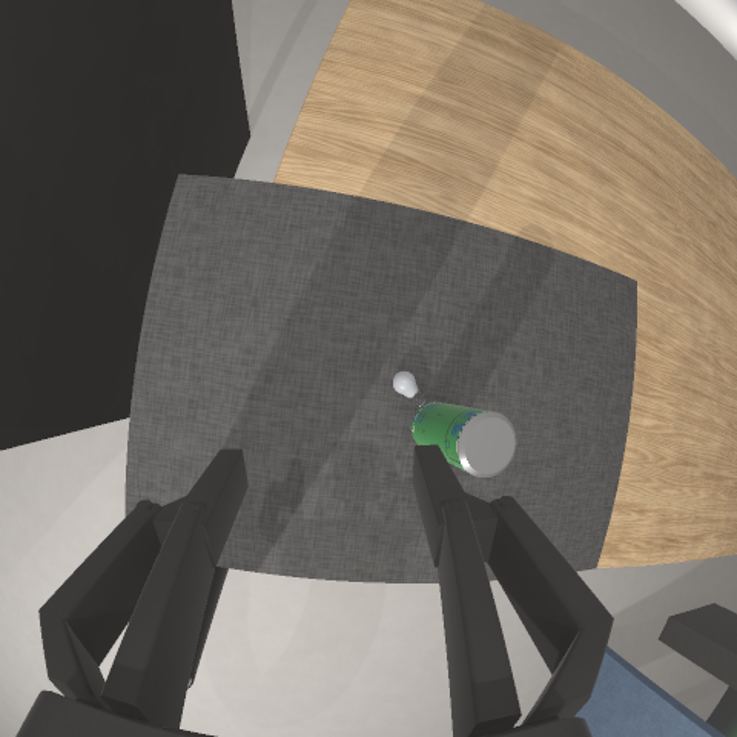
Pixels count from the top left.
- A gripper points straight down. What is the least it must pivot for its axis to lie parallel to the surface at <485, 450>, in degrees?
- 90°
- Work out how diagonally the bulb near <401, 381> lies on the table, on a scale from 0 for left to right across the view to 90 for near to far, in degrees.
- 48°
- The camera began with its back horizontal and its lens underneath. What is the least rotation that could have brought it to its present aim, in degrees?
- 11°
